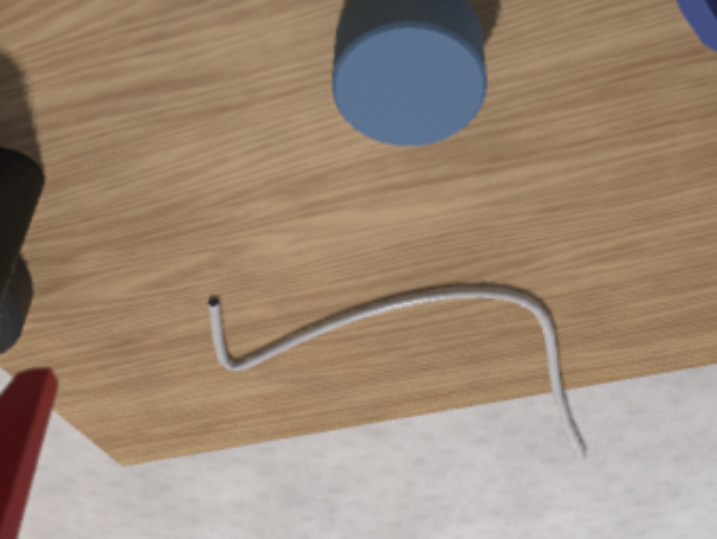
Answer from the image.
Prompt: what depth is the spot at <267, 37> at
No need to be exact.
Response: ~28 cm.

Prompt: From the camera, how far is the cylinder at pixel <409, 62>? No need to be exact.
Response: ~25 cm.

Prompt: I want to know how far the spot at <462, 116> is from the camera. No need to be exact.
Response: ~27 cm.

